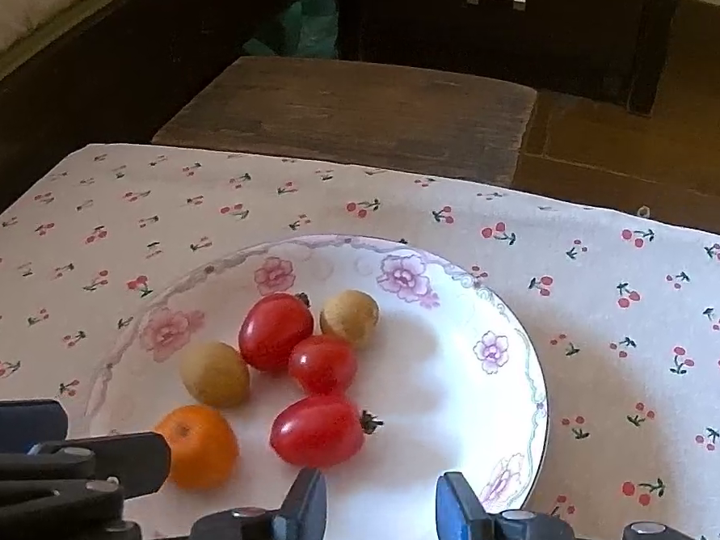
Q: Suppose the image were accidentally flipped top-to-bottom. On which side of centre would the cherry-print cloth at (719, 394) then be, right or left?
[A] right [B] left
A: [A]
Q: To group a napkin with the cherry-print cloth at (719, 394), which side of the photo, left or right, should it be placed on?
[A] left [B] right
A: [B]
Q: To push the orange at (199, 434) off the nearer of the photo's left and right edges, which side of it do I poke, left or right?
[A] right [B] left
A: [A]
